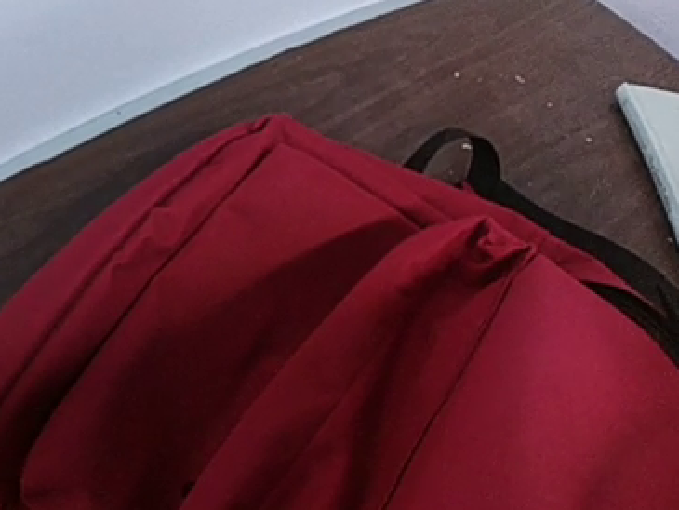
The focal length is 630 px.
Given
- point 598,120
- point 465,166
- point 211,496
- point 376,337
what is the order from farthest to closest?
point 598,120 → point 465,166 → point 376,337 → point 211,496

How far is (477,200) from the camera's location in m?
0.347

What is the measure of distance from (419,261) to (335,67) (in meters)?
0.264

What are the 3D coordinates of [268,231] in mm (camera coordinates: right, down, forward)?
(-37, -12, 328)

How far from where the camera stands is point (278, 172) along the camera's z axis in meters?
0.341

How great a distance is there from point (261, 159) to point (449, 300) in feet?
0.444

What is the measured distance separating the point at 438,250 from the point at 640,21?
570 mm

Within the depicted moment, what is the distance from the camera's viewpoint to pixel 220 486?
0.237 m

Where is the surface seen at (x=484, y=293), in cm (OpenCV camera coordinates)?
(6.4, 1.6, 27.3)

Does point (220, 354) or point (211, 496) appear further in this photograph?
point (220, 354)

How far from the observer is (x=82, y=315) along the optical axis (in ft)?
0.910

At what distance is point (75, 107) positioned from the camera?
1.404ft

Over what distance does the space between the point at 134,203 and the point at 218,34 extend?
0.751 feet

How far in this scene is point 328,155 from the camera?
34.8 cm

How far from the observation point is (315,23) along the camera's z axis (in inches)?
21.05

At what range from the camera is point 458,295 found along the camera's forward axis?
279 mm

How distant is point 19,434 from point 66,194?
0.191m

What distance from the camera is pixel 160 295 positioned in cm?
30.0

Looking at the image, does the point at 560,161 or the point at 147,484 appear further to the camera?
the point at 560,161

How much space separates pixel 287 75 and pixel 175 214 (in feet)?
0.689

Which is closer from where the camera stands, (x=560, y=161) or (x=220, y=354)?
(x=220, y=354)

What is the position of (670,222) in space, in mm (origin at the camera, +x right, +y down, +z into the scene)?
(254, -27, 437)

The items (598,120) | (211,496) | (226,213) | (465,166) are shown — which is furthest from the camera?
(598,120)
